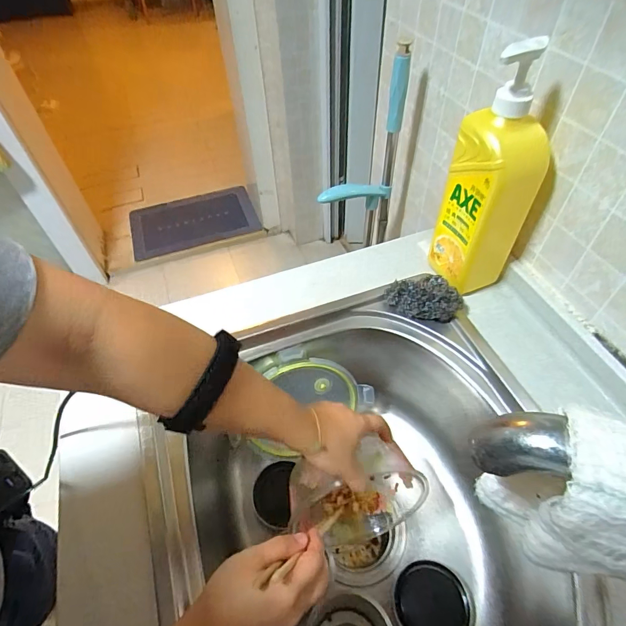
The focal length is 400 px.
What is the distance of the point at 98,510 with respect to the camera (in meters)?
0.391

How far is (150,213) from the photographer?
1931mm

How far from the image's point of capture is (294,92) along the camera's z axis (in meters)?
1.388

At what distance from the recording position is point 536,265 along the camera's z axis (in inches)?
20.03

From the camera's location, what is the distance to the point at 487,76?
0.494 m

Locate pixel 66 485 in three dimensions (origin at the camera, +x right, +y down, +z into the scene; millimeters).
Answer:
(-251, 176, 408)

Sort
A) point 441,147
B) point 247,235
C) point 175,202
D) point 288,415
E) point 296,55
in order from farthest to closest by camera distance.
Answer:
1. point 175,202
2. point 247,235
3. point 296,55
4. point 441,147
5. point 288,415

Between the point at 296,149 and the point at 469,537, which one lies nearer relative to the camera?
the point at 469,537

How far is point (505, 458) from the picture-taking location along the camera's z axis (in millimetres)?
188

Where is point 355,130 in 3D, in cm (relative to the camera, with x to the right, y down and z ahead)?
(19.3, -82.1, 180.1)

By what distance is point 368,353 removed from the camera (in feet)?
2.007

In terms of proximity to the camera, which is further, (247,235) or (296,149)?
(247,235)

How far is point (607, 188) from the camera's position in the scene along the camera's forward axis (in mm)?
398

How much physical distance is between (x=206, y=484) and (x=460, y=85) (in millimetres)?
701

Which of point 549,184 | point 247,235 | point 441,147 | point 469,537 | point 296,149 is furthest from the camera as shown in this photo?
point 247,235

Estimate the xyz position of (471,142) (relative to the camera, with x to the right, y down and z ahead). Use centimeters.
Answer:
(16.9, -18.3, 42.9)

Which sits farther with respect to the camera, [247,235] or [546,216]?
[247,235]

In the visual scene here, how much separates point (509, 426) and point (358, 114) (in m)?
1.883

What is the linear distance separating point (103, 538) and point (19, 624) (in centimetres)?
15.4

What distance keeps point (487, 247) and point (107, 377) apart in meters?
0.522

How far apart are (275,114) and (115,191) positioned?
1020mm

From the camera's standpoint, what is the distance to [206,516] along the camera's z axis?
628mm

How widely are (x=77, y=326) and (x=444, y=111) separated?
0.578 m
